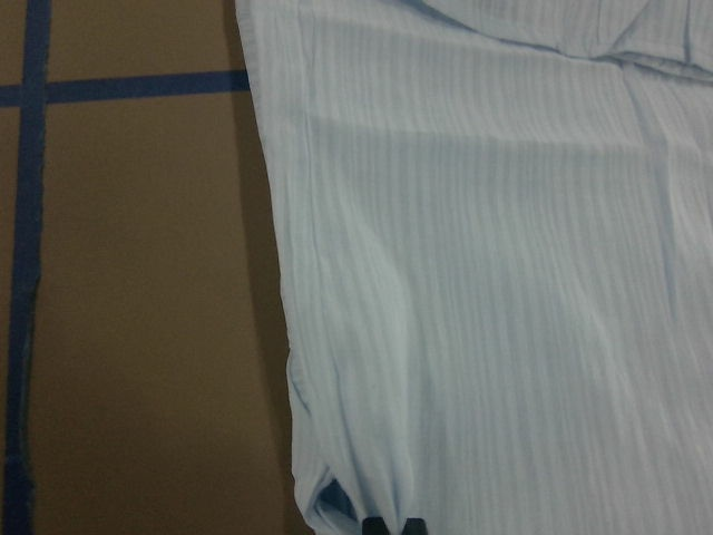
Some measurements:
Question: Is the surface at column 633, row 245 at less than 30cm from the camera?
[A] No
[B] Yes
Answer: B

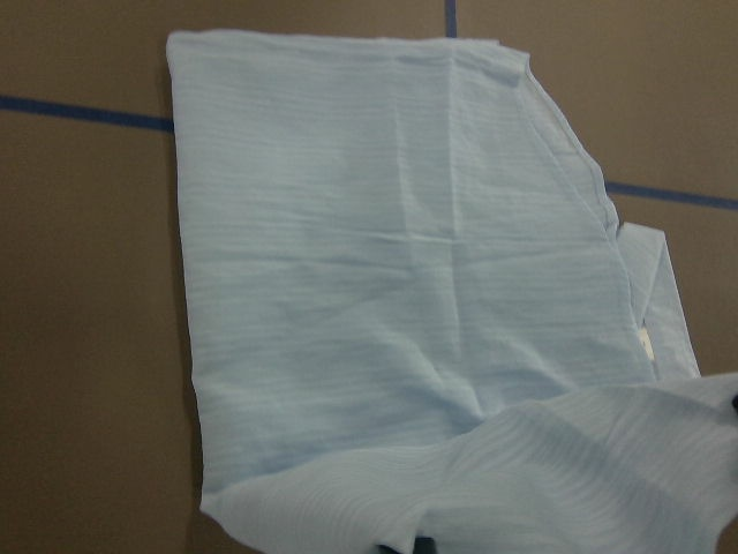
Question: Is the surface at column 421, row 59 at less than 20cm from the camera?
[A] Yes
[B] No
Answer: B

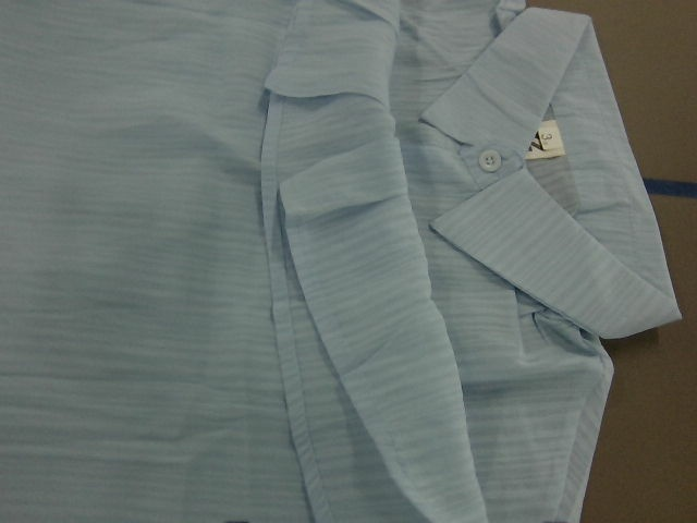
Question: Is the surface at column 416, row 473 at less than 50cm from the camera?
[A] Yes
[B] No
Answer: A

